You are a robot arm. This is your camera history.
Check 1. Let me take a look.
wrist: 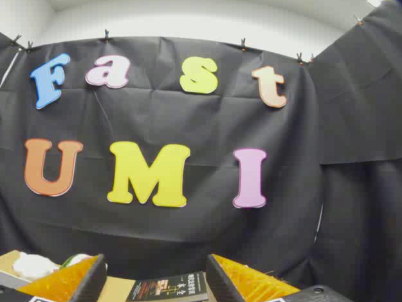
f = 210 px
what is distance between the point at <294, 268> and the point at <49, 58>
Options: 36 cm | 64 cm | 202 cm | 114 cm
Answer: 202 cm
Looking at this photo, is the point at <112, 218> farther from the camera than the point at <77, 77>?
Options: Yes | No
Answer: No
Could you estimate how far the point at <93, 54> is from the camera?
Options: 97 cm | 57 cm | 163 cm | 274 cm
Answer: 97 cm
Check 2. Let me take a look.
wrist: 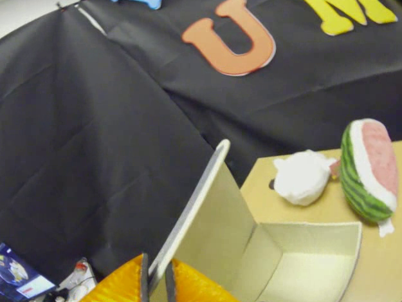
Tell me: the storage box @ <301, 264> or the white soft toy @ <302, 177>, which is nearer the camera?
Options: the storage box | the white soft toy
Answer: the storage box
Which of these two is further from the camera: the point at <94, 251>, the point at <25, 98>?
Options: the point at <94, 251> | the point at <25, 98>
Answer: the point at <94, 251>
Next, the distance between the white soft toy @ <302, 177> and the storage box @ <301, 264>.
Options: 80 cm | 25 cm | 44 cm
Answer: 25 cm
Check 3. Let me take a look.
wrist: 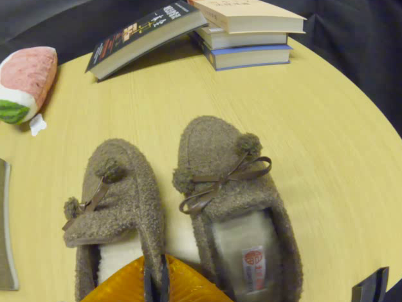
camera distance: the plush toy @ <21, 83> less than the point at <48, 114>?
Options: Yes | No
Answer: Yes
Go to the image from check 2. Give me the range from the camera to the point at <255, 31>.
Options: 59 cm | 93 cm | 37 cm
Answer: 59 cm
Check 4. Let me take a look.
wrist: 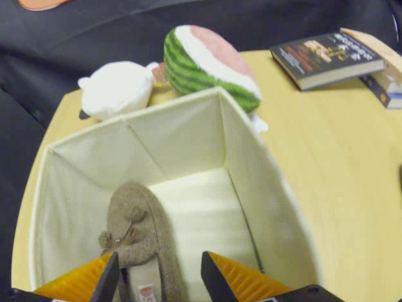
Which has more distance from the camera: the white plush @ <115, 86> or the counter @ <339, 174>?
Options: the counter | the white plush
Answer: the white plush
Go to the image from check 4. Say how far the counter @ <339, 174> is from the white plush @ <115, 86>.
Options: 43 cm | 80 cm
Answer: 43 cm
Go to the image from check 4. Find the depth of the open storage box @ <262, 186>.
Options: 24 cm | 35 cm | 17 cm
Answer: 17 cm
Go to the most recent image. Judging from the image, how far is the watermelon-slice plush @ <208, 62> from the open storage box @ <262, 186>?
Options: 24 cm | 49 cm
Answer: 24 cm
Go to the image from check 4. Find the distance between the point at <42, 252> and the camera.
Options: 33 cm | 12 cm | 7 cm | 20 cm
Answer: 12 cm
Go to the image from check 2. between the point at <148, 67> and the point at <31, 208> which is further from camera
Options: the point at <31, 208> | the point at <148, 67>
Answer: the point at <148, 67>
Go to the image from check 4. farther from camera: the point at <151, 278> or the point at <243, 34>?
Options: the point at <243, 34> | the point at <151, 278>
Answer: the point at <243, 34>
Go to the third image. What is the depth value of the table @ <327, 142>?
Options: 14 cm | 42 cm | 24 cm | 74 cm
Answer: 24 cm
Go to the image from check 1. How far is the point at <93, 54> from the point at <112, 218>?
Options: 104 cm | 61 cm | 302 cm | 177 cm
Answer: 104 cm
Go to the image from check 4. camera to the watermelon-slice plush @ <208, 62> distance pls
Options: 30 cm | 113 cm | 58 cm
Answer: 30 cm
